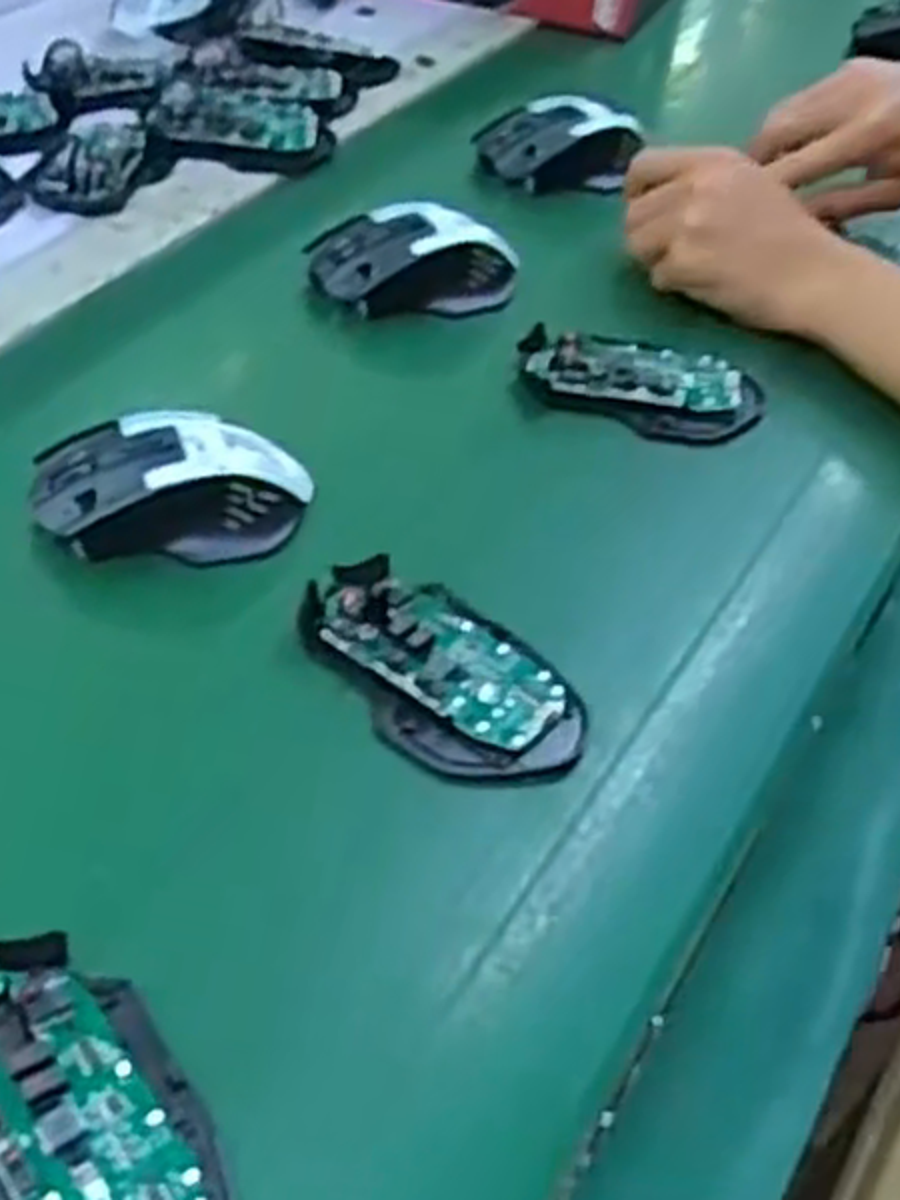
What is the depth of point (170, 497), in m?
0.560
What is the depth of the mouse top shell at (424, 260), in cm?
73.2
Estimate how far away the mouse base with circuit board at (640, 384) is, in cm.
68.2
